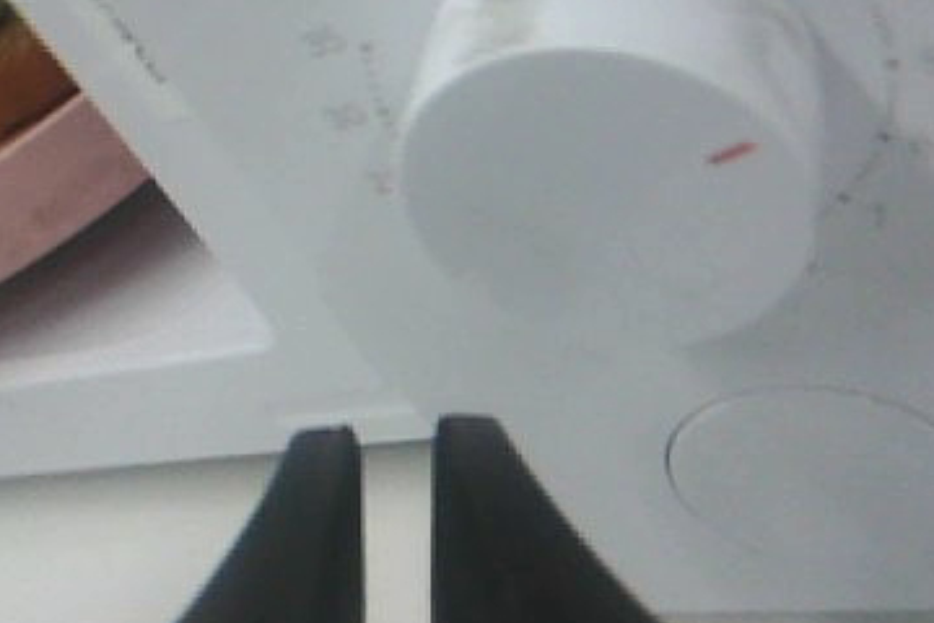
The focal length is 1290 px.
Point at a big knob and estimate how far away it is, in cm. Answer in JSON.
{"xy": [608, 154], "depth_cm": 10.8}
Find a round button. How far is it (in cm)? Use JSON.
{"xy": [839, 484], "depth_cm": 15.4}
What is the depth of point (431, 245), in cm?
12.1
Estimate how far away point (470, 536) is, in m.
0.095
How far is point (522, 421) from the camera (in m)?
0.163
